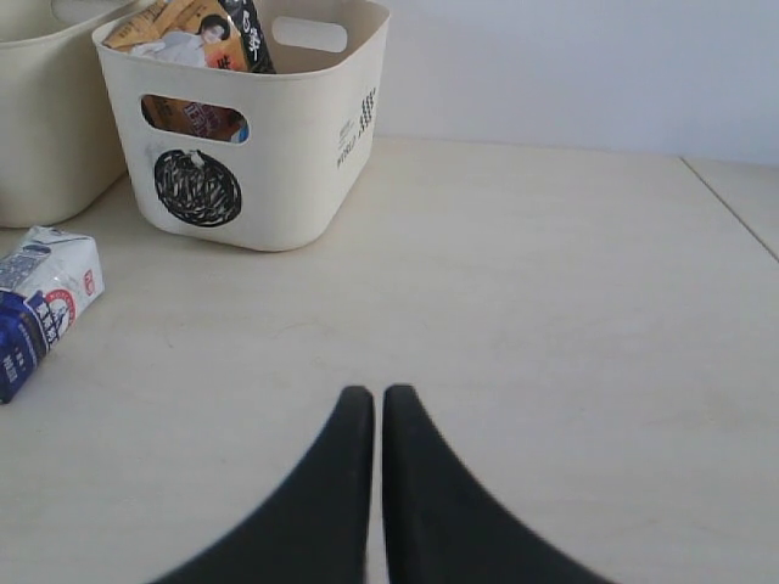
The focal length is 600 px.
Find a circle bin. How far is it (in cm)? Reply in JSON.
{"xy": [287, 179], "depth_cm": 42.1}
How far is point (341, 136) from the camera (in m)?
0.45
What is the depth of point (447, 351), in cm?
39.1
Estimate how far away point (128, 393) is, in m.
0.34
